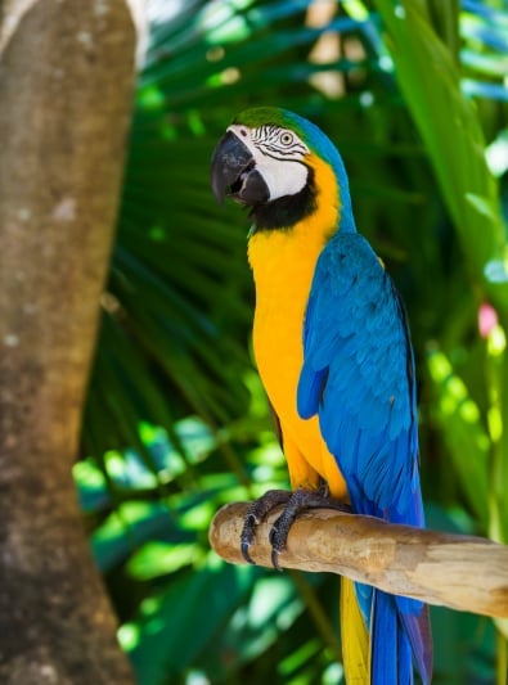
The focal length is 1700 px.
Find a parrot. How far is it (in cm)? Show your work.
Location: (329, 369)
Endpoints: (273, 107), (396, 683)
Size in the image = √((396 - 273)² + (683 - 107)²) = 589 px
Real size ≈ 53.0 cm
Depth = focal length · real size / size in the image = 1700 · 53.0 / 589 = 153.0 cm
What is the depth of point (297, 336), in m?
1.534
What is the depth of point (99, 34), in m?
1.869
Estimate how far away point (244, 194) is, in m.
1.482
